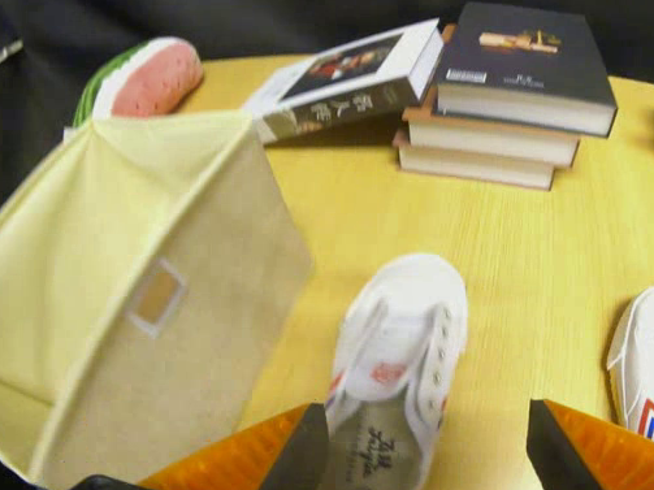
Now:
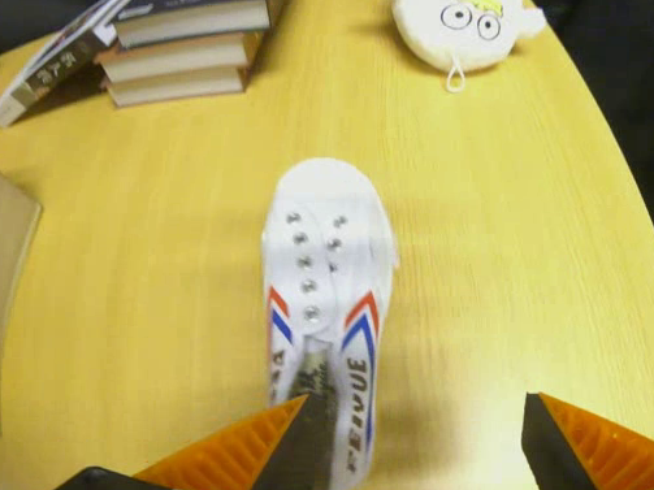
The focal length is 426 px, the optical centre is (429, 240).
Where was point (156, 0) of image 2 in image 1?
[488, 70]
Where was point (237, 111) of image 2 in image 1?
[548, 211]
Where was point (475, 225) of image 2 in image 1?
out of view
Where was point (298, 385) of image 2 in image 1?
out of view
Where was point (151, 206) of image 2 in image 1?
[469, 294]
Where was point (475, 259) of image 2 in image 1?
out of view
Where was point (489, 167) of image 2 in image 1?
out of view
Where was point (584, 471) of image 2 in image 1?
on the gripper
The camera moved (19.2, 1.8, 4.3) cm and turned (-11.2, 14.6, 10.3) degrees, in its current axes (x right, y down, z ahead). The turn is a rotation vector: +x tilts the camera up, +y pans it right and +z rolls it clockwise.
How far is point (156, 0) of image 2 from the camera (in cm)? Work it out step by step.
In image 1: (488, 70)
Lens distortion: too large to triangulate
Estimated depth ≈ 29.0 cm
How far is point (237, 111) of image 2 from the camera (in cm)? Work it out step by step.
In image 1: (548, 211)
Lens distortion: too large to triangulate
Estimated depth ≈ 38.2 cm
